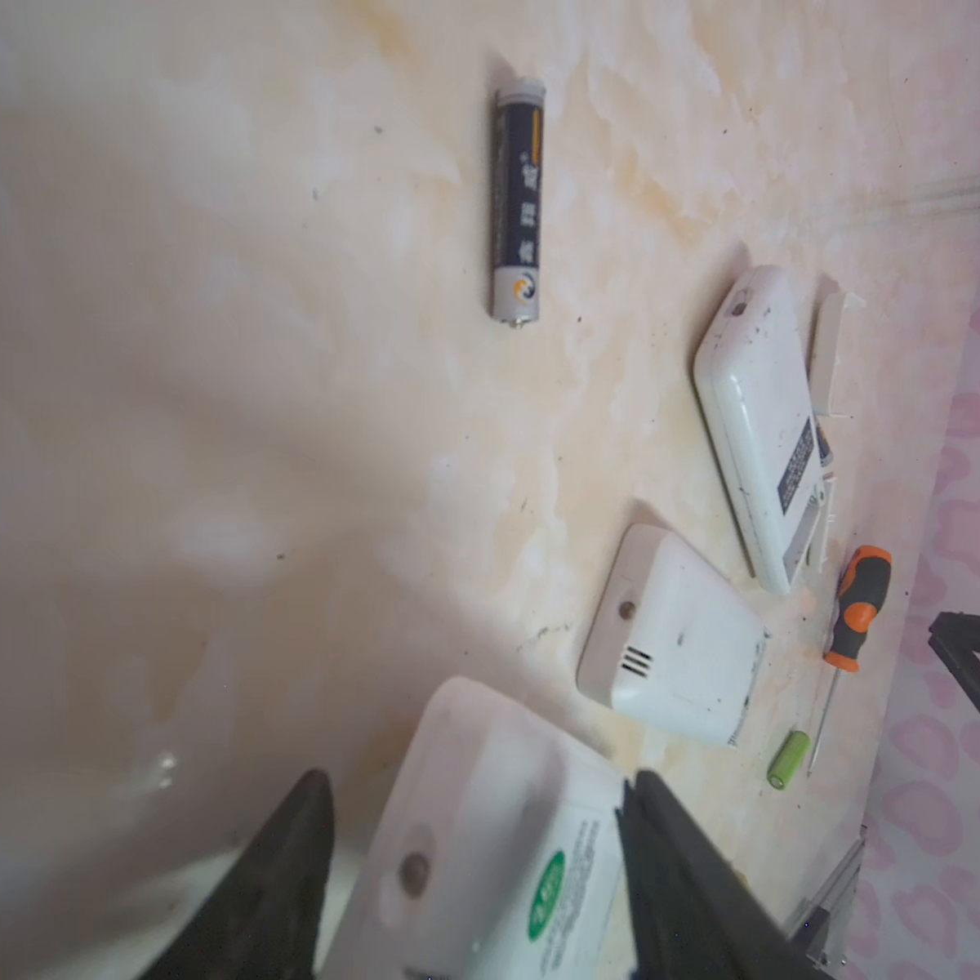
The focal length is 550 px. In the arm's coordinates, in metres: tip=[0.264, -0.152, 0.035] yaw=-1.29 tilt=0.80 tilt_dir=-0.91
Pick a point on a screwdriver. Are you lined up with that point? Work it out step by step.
Screwdriver: pixel (866, 580)
Spot straight below the gripper: (472, 807)
Error right in the picture ~ 0.369 m
Error up in the picture ~ -0.057 m (as if seen from straight overhead; perspective puts the point's pixel above the landing spot)
Picture right, in the arm's axes = (cos(yaw), sin(yaw)) = (cos(-1.29), sin(-1.29)) = (0.277, -0.961)
Picture up, in the arm's axes = (-sin(yaw), cos(yaw)) = (0.961, 0.277)
Move = error right * picture right + error up * picture up = 0.369 * (0.277, -0.961) + (-0.057) * (0.961, 0.277) = (0.047, -0.370) m
Goal = tip + move = (0.264, -0.152) + (0.047, -0.370) = (0.311, -0.522) m
Length of the move = sqrt(0.047**2 + (-0.370)**2) = 0.373 m
Lined up (within 0.02 m)? 0.373 >= 0.02, so no
